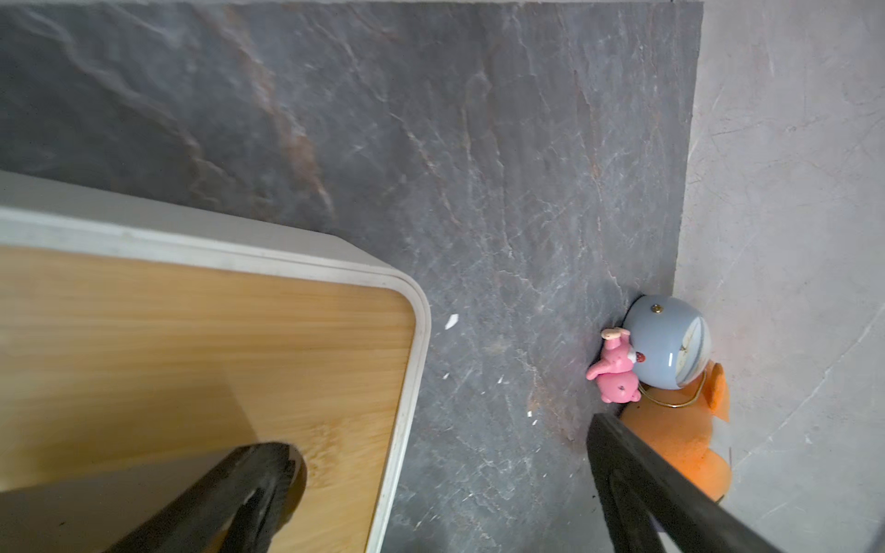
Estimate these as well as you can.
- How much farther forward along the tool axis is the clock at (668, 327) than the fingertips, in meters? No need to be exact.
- 0.17 m
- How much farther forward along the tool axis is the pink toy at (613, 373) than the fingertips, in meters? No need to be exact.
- 0.16 m
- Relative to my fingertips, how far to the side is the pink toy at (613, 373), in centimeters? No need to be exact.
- right: 16 cm
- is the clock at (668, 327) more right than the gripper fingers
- yes
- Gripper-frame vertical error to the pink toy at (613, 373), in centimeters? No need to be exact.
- down: 13 cm
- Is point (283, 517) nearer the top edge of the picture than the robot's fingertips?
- no
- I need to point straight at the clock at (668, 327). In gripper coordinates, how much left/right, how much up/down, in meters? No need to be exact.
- right: 0.22 m / down: 0.09 m
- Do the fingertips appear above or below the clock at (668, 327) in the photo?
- below
